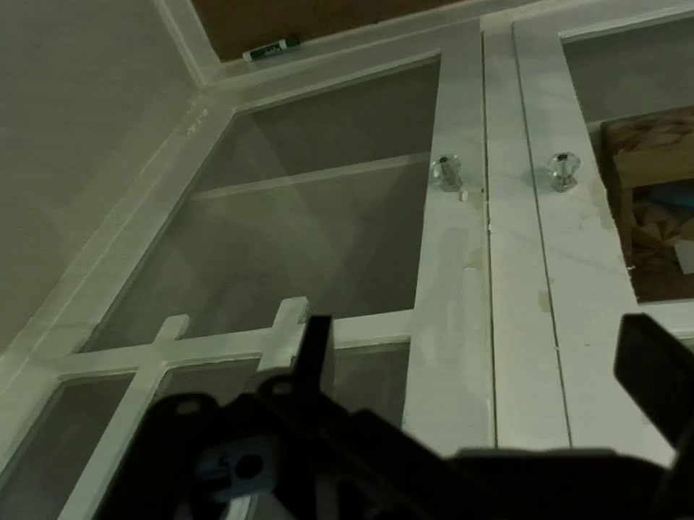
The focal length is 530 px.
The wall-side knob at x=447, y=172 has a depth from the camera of 502 millimeters.
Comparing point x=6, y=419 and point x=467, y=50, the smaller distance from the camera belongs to point x=6, y=419.
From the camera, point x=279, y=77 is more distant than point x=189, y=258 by 215 millimeters.
